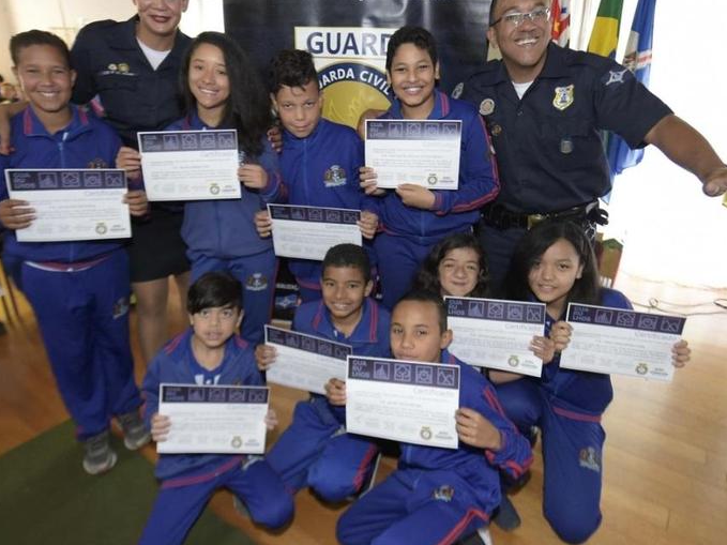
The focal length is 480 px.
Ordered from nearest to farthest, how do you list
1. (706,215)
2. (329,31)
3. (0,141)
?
(0,141)
(329,31)
(706,215)

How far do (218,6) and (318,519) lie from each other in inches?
288

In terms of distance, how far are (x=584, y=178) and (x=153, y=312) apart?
2152 mm

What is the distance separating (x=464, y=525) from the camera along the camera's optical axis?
5.61 ft

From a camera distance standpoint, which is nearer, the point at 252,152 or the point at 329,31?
the point at 252,152

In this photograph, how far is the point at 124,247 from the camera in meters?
2.21

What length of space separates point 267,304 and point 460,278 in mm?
932

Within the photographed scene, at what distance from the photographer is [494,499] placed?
1784 mm

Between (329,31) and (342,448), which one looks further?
(329,31)

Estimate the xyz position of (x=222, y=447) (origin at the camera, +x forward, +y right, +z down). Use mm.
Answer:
(1836, -527, 646)

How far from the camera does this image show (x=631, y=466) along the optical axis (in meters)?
2.37

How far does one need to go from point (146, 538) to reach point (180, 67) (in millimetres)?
1914

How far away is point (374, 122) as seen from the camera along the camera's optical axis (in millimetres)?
1898

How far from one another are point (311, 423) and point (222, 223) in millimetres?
984

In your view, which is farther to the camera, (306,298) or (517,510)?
(306,298)

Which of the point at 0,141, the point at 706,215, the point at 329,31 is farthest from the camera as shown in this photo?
the point at 706,215

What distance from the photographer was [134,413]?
2.44 metres

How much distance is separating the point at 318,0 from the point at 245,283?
6.13 ft

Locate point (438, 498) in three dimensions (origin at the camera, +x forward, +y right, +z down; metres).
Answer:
(1.78, 0.27, 0.81)

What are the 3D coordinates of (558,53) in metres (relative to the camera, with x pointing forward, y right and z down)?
(2.03, 0.86, -0.97)

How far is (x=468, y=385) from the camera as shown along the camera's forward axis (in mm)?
1746

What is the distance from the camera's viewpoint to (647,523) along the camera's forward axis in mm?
2079

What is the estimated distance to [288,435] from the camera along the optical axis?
2222 mm
